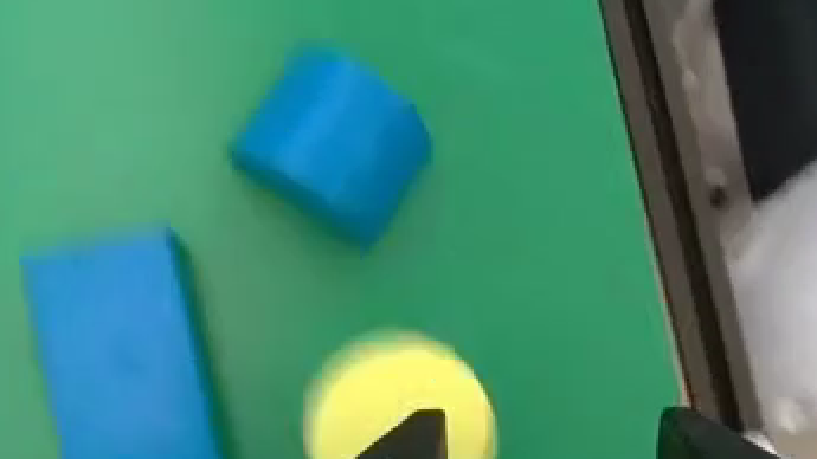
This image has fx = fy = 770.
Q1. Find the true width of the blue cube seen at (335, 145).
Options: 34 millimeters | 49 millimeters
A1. 34 millimeters

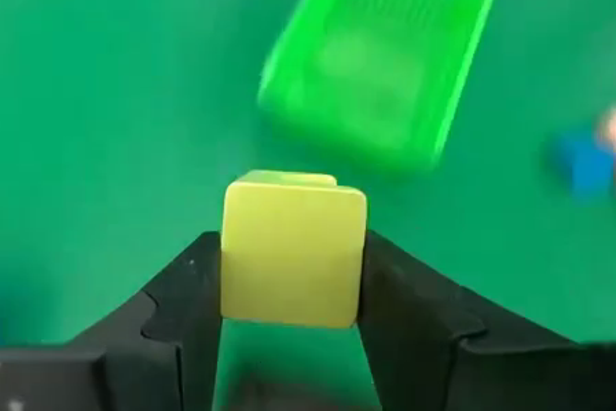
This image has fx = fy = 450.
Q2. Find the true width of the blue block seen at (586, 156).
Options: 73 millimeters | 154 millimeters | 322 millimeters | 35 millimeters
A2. 35 millimeters

